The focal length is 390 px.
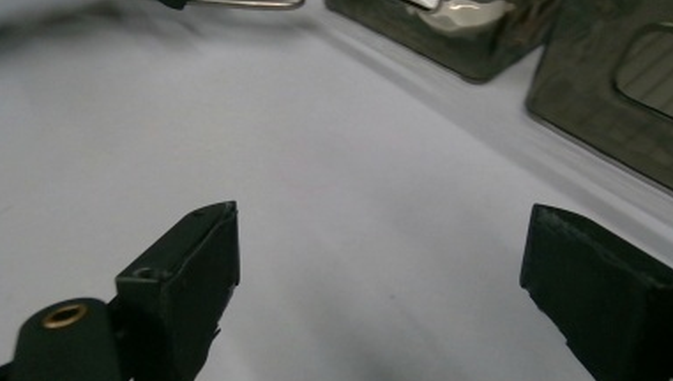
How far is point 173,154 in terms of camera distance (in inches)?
8.29

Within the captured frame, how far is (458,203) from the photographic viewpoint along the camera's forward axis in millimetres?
169

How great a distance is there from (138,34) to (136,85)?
0.238 ft

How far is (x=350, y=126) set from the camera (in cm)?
20.8

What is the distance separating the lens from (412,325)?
0.14m

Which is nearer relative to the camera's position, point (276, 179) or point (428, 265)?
point (428, 265)

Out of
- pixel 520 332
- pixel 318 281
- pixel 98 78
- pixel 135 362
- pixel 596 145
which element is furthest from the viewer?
pixel 98 78

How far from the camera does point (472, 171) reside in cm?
17.9

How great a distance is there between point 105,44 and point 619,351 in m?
0.35

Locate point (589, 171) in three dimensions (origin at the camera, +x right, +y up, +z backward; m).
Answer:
(0.115, 0.008, -0.172)

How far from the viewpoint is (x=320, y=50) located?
0.842ft

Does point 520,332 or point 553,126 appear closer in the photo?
point 520,332

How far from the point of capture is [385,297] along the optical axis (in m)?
0.15

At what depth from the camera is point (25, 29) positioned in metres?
0.33

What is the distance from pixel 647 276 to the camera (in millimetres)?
62

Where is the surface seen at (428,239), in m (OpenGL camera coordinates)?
(0.038, -0.020, -0.160)

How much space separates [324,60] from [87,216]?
0.16m

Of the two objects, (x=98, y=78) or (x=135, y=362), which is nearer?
(x=135, y=362)

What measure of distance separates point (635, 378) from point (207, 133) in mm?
208

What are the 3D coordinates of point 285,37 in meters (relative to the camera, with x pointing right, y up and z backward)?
(-0.036, 0.108, -0.271)

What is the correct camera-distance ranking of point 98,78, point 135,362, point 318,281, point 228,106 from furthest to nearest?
point 98,78
point 228,106
point 318,281
point 135,362

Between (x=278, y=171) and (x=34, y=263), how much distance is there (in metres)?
0.12

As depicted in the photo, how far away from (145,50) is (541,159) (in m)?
0.28
